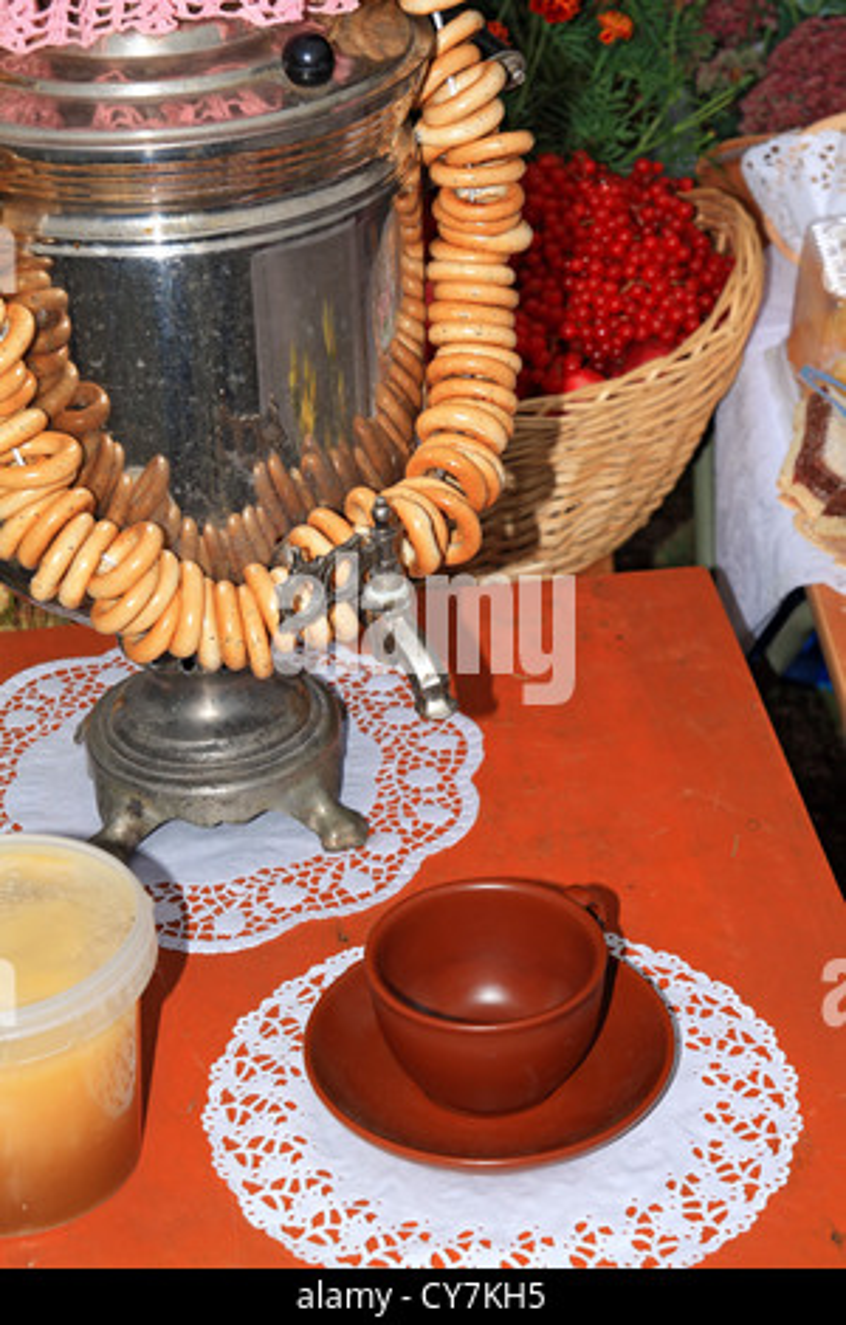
- Find the depth of the brown ceramic cup.
- 45.5 in
- What would a ruler say the white lace doily seen at x=531, y=1205 is, lengthwise?
- 9.3 in
- What is the length of the brown saucer at its widest or tallest, whichever is longer?
- 5.8 in
- camera to the brown saucer distance pls
- 44.1 in
- How far from the camera would you say the white lace doily seen at x=531, y=1205 is?
- 43.4 in
- hey which is further back, the wicker basket or the samovar base
- the wicker basket
